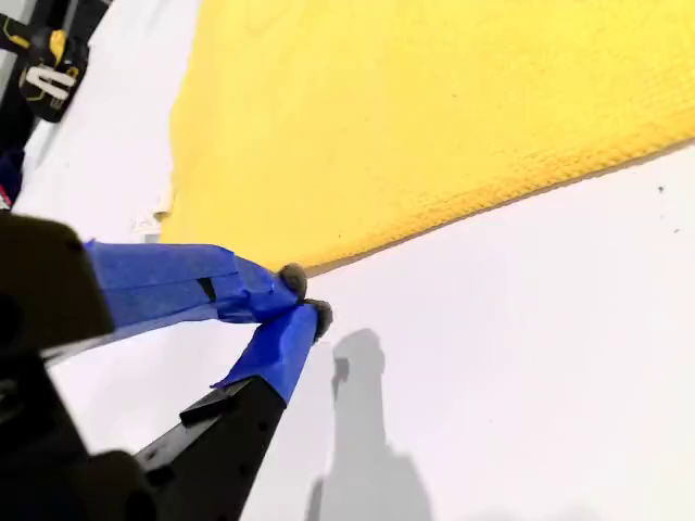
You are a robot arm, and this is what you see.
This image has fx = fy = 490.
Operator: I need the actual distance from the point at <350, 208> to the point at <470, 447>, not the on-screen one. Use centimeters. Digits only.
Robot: 9.2
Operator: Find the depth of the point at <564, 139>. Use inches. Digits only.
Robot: 4.9
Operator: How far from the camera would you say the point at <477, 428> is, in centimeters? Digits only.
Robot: 12.4
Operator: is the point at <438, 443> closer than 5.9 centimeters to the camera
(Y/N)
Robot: N.
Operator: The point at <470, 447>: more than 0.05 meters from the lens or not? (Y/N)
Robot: Y.
